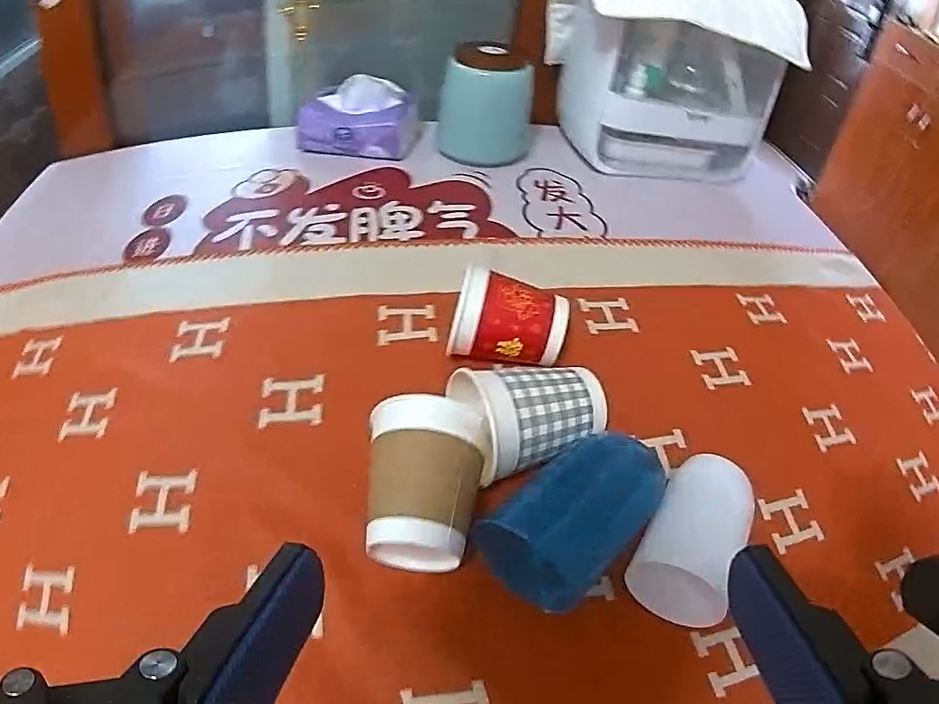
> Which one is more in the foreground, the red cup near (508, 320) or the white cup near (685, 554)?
That's the white cup.
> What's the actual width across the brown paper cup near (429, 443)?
roughly 6.0 cm
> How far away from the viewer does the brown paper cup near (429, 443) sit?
That's 30.2 cm.
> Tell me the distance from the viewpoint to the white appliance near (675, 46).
The depth is 56.4 cm.
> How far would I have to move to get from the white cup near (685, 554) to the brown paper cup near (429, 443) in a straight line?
It comes to 15.2 cm.
